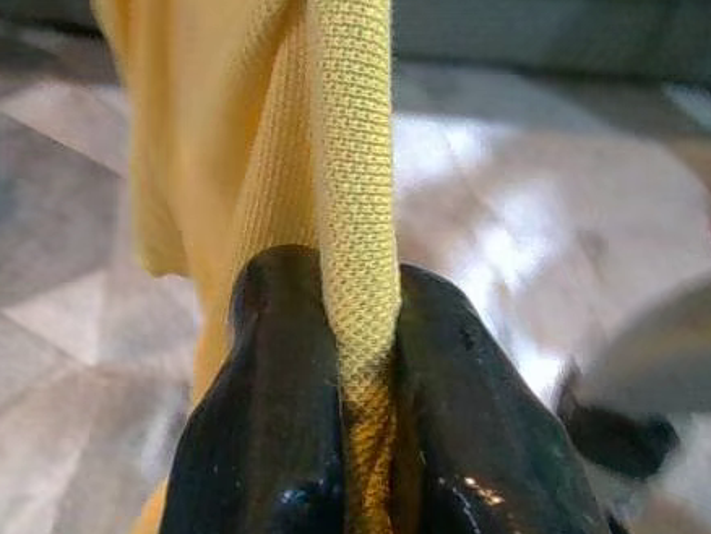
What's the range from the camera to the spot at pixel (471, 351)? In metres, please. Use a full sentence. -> The range from the camera to the spot at pixel (471, 351) is 0.066 meters.
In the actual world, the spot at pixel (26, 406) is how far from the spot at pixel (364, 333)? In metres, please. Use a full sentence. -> Between the spot at pixel (26, 406) and the spot at pixel (364, 333), the distance is 0.952 meters.
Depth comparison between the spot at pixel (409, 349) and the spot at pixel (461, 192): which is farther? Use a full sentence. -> Comparing the spot at pixel (409, 349) with the spot at pixel (461, 192), the object at greater depth is the spot at pixel (461, 192).
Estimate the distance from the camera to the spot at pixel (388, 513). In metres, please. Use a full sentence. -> Seen from the camera, the spot at pixel (388, 513) lies at a depth of 0.069 meters.
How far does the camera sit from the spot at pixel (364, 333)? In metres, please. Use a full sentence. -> From the viewpoint of this photo, the spot at pixel (364, 333) is 0.069 meters away.
